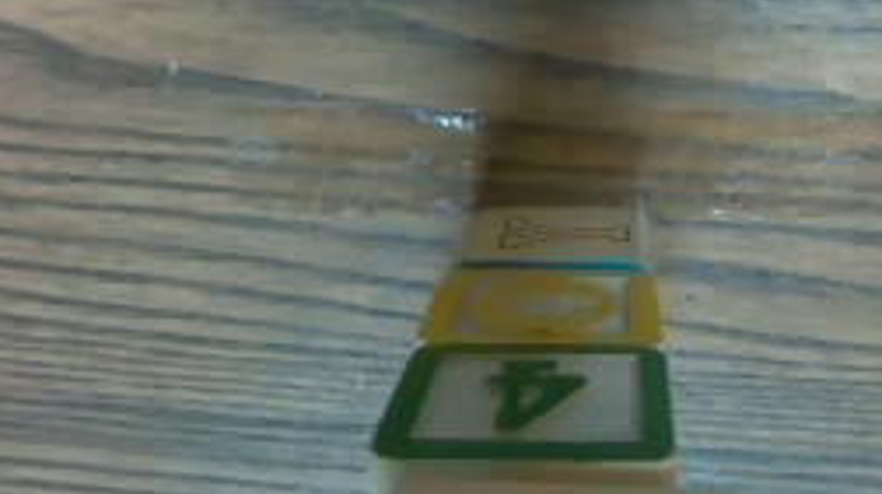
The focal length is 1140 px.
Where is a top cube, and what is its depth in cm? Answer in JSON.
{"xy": [512, 236], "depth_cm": 17.1}
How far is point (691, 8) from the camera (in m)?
0.18
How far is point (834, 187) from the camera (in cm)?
18.7
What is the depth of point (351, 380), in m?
0.20
